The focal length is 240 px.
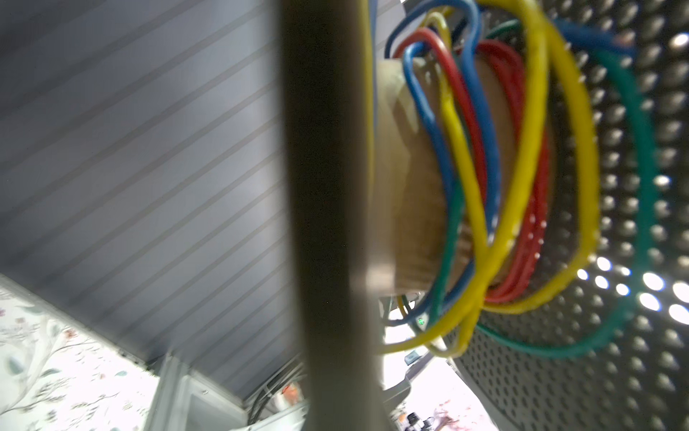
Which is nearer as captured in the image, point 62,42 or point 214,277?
point 62,42

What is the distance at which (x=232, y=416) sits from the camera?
0.65 m

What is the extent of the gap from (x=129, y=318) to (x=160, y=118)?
0.42m

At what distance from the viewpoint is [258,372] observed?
0.72 metres

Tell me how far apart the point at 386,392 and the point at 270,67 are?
29.39 inches

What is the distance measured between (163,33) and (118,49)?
75 mm

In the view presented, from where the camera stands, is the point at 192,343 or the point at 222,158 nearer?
the point at 222,158

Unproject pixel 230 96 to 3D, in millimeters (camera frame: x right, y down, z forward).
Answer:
(-232, -229, 493)

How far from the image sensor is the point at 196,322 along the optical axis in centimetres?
60.3

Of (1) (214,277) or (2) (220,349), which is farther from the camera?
(2) (220,349)

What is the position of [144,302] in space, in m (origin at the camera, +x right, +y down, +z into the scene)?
(-0.450, 0.182, 0.542)

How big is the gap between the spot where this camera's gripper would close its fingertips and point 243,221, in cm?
53.8

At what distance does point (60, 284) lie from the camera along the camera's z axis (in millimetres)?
474

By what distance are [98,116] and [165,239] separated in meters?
0.24

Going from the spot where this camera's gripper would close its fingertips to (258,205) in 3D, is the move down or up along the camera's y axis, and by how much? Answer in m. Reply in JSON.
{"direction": "up", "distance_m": 0.074}

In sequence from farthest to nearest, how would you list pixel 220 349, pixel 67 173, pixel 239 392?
pixel 239 392
pixel 220 349
pixel 67 173

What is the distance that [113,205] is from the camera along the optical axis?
471mm

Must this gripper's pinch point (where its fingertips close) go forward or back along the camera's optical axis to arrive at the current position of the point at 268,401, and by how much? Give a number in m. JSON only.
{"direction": "back", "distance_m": 0.029}

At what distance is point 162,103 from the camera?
455 millimetres

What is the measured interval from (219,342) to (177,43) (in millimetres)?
639

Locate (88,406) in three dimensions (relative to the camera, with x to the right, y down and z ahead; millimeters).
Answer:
(-411, 286, 387)

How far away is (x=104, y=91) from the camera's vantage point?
420 mm

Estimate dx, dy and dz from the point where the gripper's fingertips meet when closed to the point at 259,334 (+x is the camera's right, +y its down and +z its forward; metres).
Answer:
(-0.239, 0.264, 0.590)

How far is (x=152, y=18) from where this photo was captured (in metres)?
0.42

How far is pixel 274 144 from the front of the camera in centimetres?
55.1

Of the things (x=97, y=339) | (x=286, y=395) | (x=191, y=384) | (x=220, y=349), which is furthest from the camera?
(x=220, y=349)

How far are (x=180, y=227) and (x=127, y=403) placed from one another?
0.31 m
